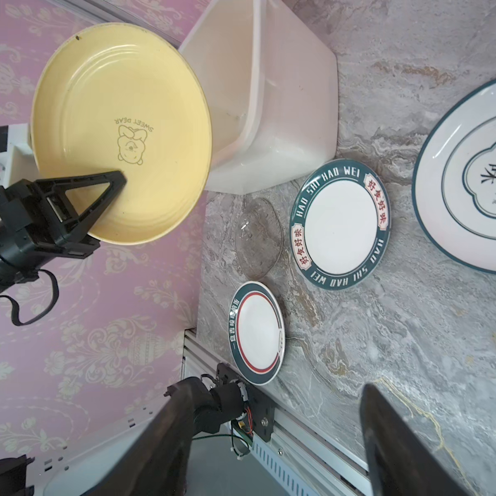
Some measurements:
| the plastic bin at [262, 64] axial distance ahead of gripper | 29.1 cm. |
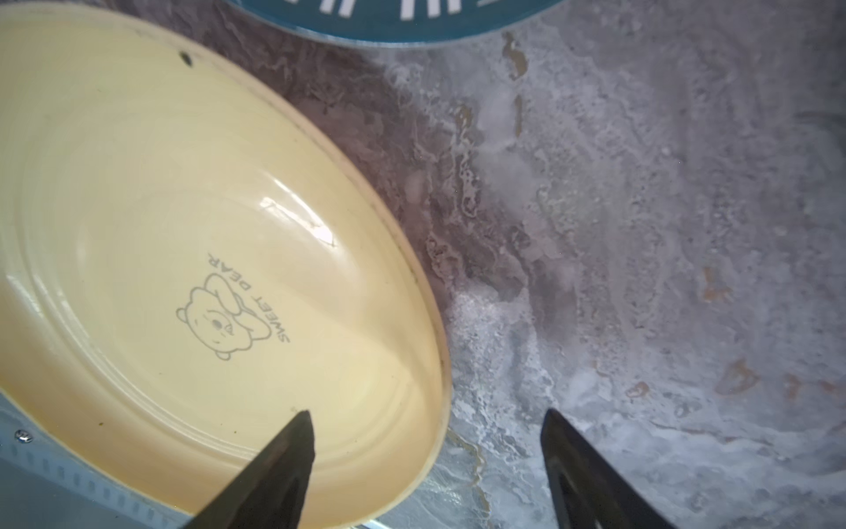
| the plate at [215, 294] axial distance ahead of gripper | 4.5 cm. |
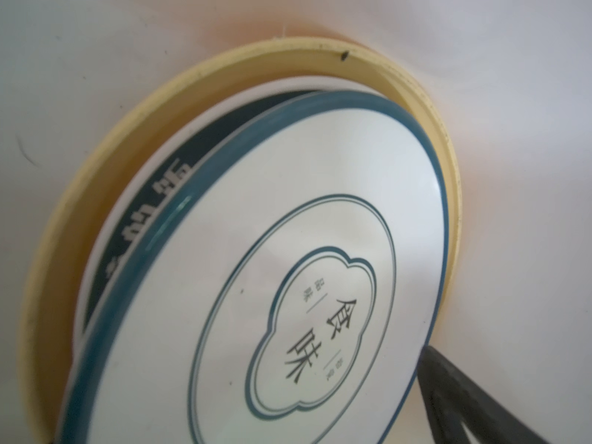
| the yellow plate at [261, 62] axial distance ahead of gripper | 2.7 cm. |
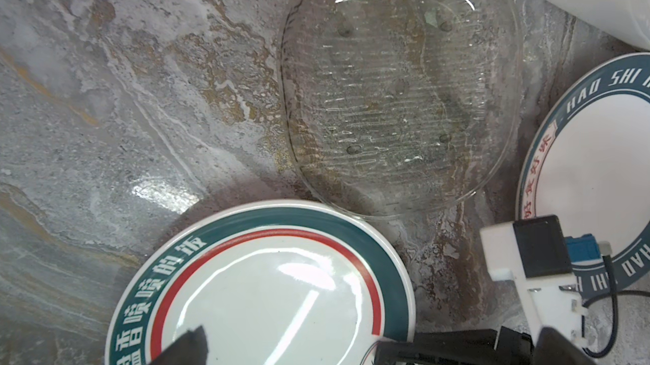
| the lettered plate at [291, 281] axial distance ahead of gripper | 10.2 cm. |
